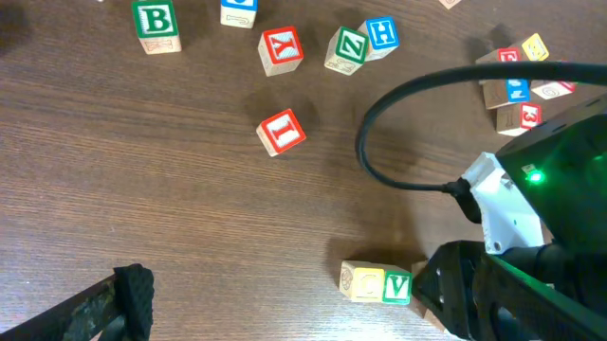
### Gripper aimed at the block near (x=279, y=47), within 1.3 inches? True or false?
False.

### How far does the arm still need to advance before the fingertips are even with the block near (x=279, y=47) (inches)? Just the number.
9

